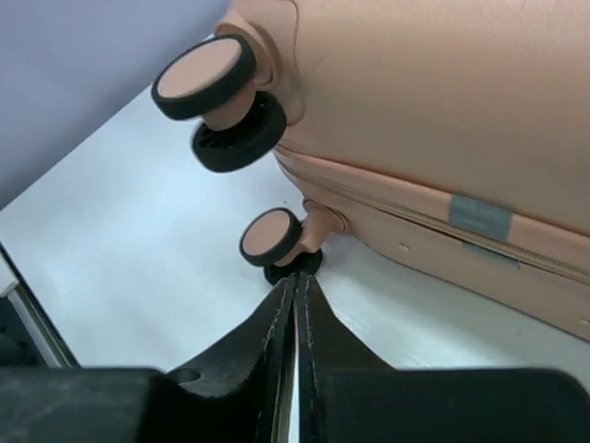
Operator: camera to the wheel @ (273, 238) distance pls
Not visible? Then just say "null".
Robot: 0.356 m
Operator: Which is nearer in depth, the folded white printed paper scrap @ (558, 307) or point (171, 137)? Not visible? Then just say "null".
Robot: null
